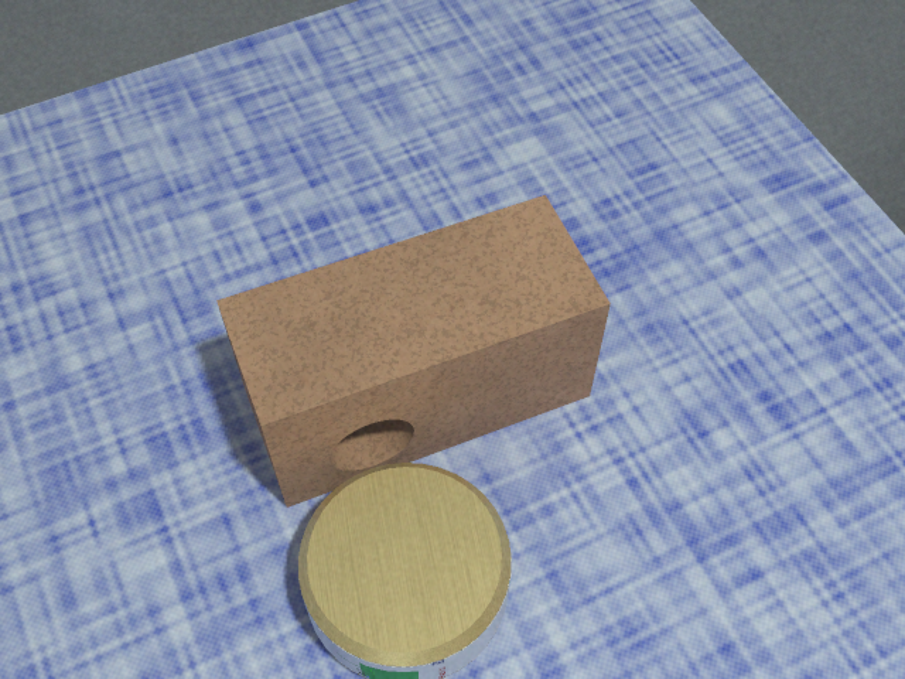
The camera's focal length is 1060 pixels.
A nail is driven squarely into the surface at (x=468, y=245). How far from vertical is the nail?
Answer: 0 degrees
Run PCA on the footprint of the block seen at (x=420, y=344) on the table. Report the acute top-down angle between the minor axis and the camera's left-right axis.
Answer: 67 degrees
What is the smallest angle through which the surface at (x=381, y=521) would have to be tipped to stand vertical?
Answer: 90 degrees
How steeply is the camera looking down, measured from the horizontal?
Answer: 57 degrees
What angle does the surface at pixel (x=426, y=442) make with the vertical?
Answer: 0 degrees
